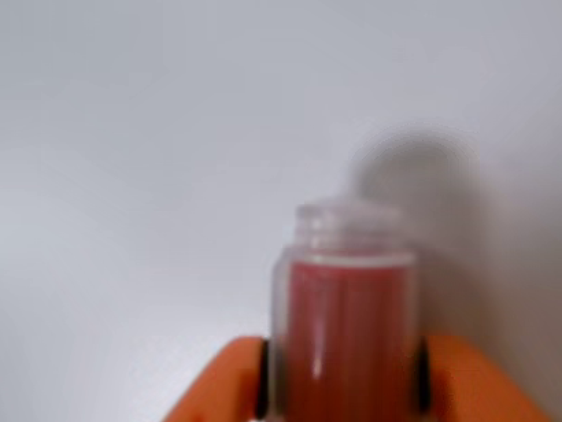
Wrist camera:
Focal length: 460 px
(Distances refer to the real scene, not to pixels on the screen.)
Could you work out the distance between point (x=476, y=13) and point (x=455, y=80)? 0.7 inches
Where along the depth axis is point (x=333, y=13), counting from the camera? 5.5 inches
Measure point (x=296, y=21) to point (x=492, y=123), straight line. 2.6 inches
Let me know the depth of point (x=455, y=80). 5.0 inches
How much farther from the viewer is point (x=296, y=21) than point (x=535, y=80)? 0.9 inches
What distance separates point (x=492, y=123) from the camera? 4.9 inches
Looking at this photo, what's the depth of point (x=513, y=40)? 4.9 inches
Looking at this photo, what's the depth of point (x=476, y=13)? 5.0 inches
